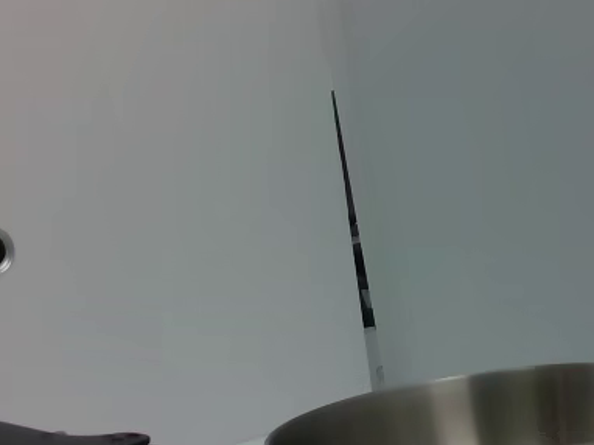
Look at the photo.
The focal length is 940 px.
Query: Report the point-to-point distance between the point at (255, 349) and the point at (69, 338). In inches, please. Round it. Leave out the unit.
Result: 8
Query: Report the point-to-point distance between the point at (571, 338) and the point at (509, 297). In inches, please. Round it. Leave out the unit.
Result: 3
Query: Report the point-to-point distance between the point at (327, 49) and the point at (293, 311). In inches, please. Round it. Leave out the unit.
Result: 11
